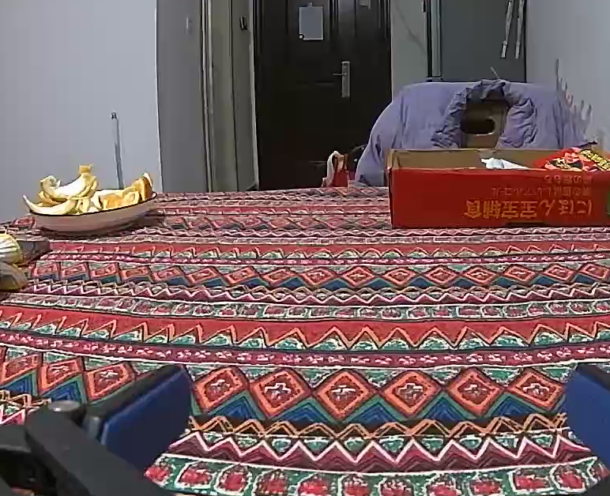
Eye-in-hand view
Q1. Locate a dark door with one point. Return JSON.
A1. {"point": [322, 63]}

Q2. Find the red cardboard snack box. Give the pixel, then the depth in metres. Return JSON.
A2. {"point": [521, 198], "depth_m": 0.64}

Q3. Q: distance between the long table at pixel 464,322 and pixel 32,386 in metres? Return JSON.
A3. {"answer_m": 0.29}

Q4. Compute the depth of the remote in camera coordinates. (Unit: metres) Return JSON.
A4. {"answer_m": null}

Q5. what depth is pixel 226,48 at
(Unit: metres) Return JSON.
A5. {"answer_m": 4.33}

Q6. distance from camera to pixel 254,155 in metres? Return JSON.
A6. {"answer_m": 5.16}

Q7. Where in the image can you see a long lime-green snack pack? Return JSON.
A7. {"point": null}

